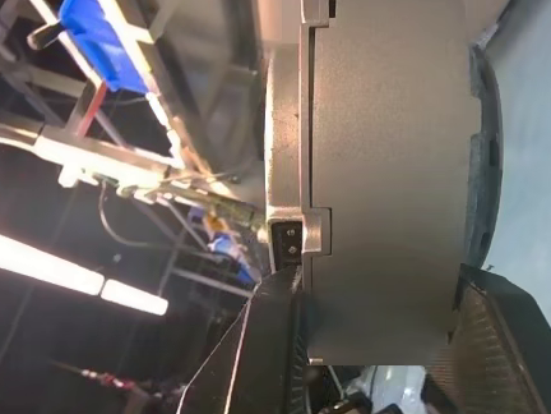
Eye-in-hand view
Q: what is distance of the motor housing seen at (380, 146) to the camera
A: approximately 80 mm
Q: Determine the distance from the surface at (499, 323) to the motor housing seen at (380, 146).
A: approximately 33 mm
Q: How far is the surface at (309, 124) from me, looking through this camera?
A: approximately 83 mm
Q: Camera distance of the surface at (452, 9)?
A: approximately 84 mm
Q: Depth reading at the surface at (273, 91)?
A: approximately 98 mm
